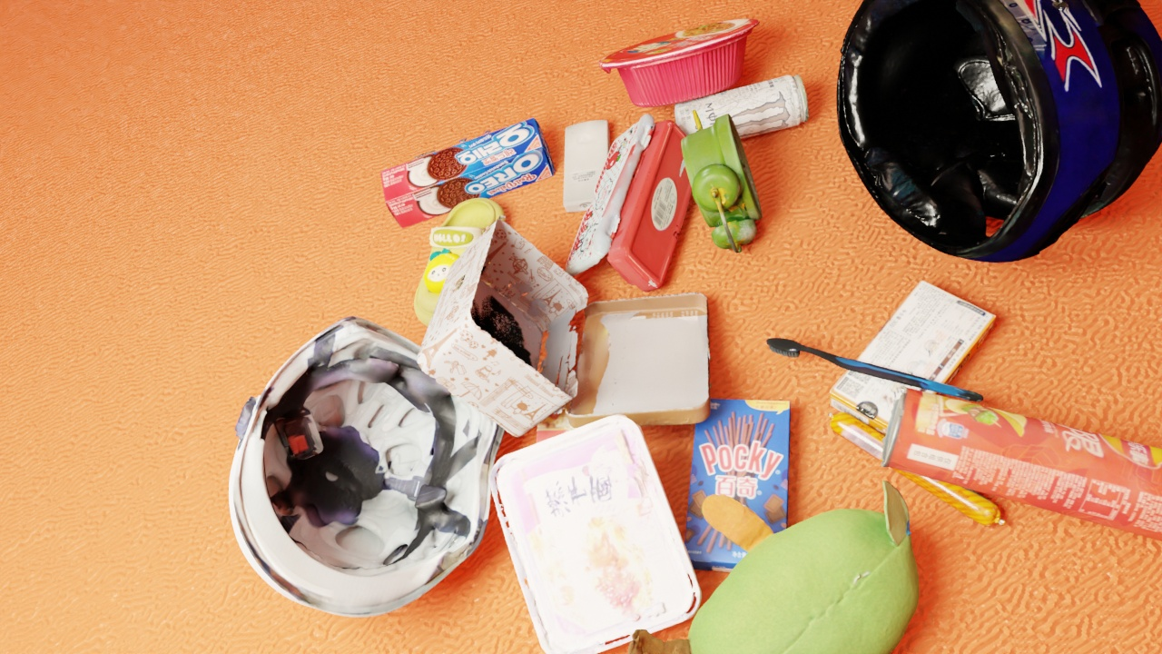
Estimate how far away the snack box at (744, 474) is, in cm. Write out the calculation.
Opposite edges: (734, 399), (728, 572)
Actual size ~ 15.2 cm
Size in the image = sqrt((734 - 728)**2 + (572 - 399)**2) = 173 px
Focal length ~ 830 px
Distance = focal length * actual size / size in the image = 830 * 15.2 / 173 = 72.9 cm
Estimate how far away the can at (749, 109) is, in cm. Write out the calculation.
Opposite edges: (678, 126), (807, 94)
Actual size ~ 15.4 cm
Size in the image = sqrt((807 - 678)**2 + (126 - 94)**2) = 133 px
Distance = focal length * actual size / size in the image = 830 * 15.4 / 133 = 96.1 cm
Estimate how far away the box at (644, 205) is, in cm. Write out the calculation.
Opposite edges: (680, 128), (628, 283)
Actual size ~ 18.1 cm
Size in the image = sqrt((680 - 628)**2 + (283 - 128)**2) = 163 px
Distance = focal length * actual size / size in the image = 830 * 18.1 / 163 = 92.2 cm
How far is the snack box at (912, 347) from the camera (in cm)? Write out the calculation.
Opposite edges: (961, 298), (860, 420)
Actual size ~ 14.5 cm
Size in the image = sqrt((961 - 860)**2 + (420 - 298)**2) = 158 px
Distance = focal length * actual size / size in the image = 830 * 14.5 / 158 = 76.2 cm
